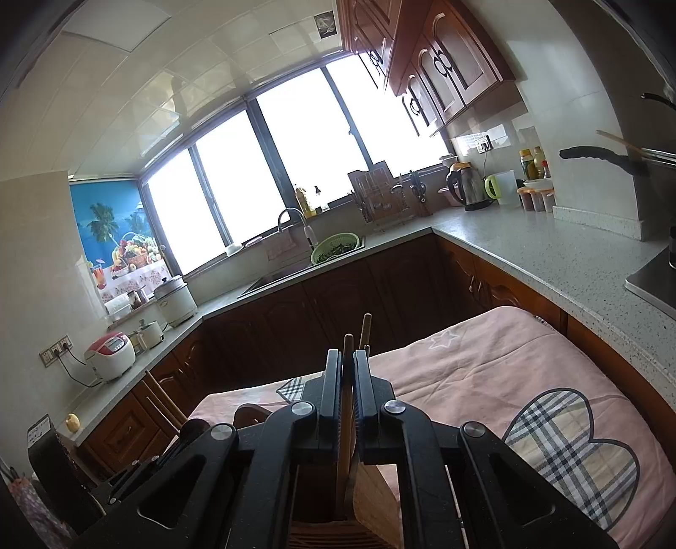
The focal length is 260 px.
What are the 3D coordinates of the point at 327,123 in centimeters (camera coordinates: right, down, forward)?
(-11.1, -119.6, 159.3)

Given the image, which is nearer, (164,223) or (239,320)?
(239,320)

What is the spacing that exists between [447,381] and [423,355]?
83 millimetres

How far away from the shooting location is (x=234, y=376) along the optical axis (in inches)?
57.34

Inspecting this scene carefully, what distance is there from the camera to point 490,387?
27.6 centimetres

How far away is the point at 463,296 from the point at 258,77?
1.917m

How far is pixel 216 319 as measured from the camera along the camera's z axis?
1.346 m

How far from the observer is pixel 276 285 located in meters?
1.244

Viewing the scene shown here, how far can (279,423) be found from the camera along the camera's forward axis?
69mm

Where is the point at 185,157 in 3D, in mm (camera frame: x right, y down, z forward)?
(-1329, -1113, 1684)

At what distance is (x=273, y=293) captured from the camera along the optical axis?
4.128 feet

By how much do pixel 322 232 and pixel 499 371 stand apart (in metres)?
1.545

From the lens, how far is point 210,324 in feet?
4.463

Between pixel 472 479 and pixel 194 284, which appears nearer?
pixel 472 479

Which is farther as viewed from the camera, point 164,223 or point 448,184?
point 164,223

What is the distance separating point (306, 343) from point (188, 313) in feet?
2.664

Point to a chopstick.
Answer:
(347, 345)

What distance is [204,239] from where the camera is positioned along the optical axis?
1908mm
